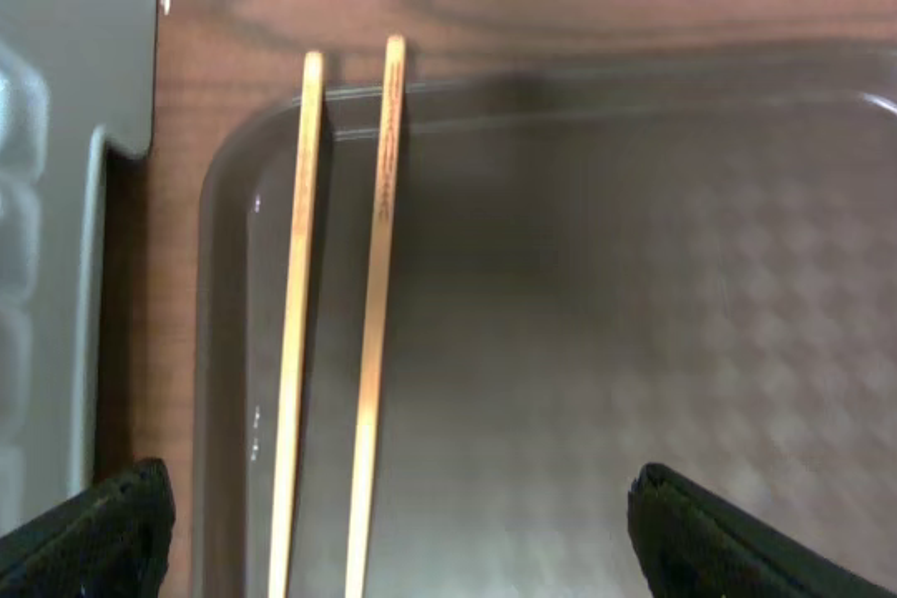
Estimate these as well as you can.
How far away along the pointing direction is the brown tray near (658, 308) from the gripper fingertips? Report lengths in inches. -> 4.3 in
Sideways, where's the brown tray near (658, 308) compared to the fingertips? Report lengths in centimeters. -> 9.6 cm right
